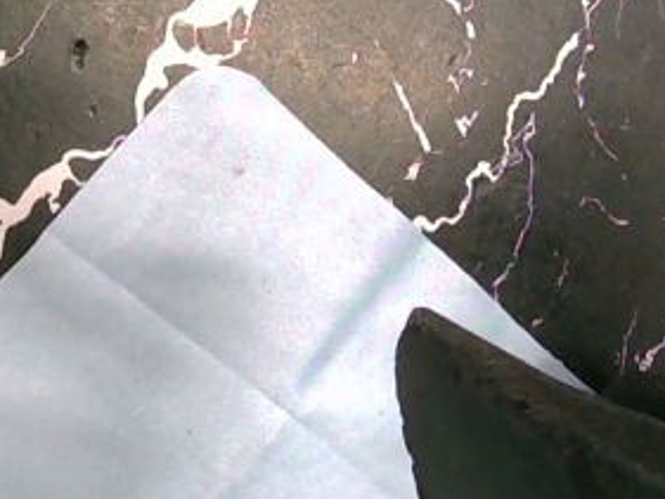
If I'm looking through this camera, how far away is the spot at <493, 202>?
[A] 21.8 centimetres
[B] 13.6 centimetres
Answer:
[A] 21.8 centimetres
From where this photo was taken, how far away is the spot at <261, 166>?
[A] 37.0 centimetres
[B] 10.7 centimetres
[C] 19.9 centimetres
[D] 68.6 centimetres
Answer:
[C] 19.9 centimetres
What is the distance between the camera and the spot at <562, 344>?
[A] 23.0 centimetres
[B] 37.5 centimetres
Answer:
[A] 23.0 centimetres
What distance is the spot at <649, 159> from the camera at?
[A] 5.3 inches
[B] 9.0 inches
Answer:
[B] 9.0 inches
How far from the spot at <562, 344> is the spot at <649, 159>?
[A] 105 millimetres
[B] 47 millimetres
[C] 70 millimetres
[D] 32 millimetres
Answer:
[B] 47 millimetres
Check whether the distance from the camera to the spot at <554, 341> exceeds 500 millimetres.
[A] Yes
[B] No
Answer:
[B] No
